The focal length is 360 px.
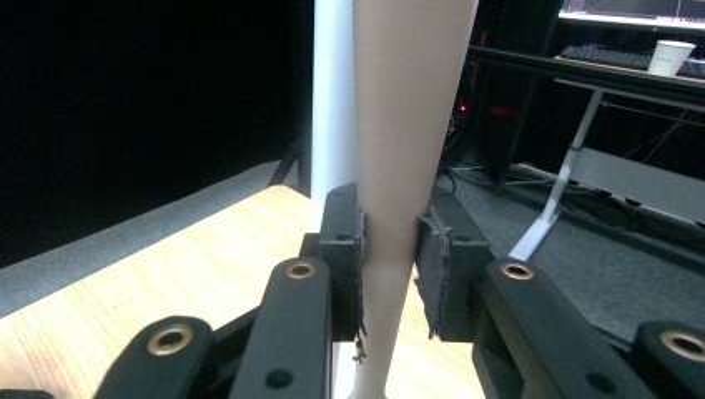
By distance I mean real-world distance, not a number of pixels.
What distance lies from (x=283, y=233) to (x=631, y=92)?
820 mm

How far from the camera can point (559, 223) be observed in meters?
1.630

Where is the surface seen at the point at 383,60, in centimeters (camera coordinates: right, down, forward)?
(0.6, -2.5, 6.5)

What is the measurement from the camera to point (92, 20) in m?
1.048

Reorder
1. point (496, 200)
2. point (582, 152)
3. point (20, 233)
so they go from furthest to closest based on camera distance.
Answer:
point (496, 200) > point (582, 152) > point (20, 233)

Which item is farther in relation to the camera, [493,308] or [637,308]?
[637,308]

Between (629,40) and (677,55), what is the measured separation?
0.417 m

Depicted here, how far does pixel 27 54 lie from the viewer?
967mm

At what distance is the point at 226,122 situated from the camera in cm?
154.9

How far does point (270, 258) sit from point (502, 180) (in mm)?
1530

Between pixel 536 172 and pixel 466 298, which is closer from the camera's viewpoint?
pixel 466 298

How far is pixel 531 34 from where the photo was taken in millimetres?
1360

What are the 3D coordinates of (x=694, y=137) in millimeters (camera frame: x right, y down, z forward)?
(1291, -234, 1355)

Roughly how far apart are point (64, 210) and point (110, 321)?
1002 millimetres

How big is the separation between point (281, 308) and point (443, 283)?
0.035 m

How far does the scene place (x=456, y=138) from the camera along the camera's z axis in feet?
6.830

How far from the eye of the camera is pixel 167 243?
0.552 m

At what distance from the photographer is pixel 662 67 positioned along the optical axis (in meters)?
0.890

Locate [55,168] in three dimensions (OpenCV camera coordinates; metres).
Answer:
(-0.921, -0.094, 1.115)

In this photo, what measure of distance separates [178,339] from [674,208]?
169.4 cm

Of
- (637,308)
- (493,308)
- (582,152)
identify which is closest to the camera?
(493,308)

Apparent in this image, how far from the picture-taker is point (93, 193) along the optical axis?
4.044 feet

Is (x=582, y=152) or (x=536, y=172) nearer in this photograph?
(x=582, y=152)
